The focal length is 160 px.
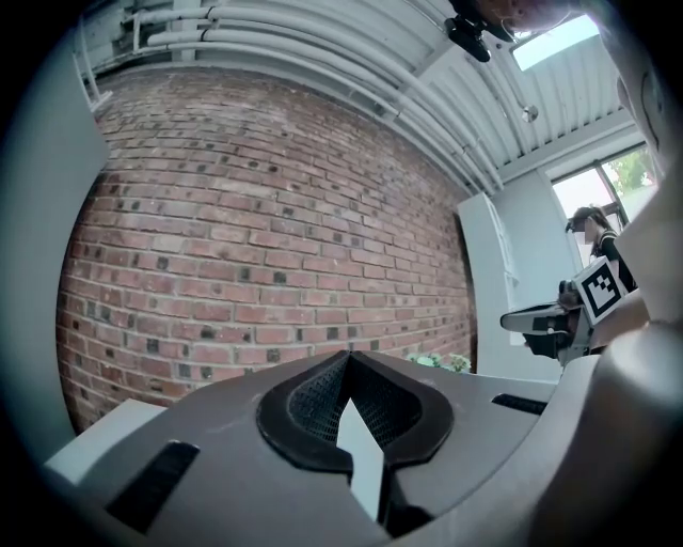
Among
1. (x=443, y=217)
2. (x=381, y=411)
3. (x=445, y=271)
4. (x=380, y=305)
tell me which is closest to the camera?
(x=381, y=411)

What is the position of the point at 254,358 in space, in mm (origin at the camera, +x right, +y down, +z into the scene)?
(-257, 242, 392)

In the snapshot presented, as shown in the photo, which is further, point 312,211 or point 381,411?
point 312,211

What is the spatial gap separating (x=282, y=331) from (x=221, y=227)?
37.0cm

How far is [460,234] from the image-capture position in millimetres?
1226

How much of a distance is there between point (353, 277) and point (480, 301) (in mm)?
1046

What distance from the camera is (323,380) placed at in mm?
72

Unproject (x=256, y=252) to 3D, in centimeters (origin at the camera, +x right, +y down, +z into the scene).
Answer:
(-27.0, -6.2, 45.4)

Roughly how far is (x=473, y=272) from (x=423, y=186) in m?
0.760

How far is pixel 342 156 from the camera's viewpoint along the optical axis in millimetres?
711

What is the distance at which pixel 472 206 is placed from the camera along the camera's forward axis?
1056 millimetres

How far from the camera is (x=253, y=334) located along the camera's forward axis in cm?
40.6

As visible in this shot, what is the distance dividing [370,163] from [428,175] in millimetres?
709

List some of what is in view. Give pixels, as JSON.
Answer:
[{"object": "flowers", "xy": [443, 363]}]

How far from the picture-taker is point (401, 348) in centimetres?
65.2

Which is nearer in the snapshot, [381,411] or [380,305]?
[381,411]

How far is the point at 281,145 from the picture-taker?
0.556 meters

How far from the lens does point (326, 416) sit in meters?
0.072
